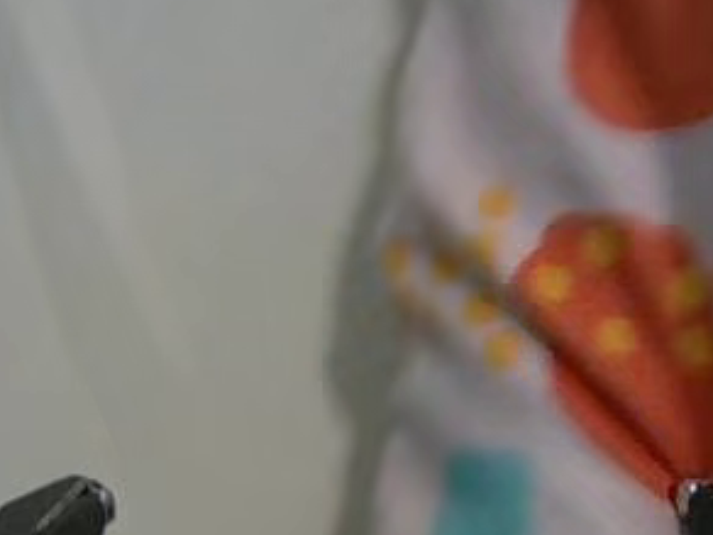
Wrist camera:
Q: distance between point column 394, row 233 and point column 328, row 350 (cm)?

4.4 cm

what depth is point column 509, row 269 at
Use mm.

116 mm

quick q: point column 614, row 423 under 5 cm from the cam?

No

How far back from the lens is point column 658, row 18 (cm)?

10.8 cm

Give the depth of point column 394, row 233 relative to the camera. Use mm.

134 mm

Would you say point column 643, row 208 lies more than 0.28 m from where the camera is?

No

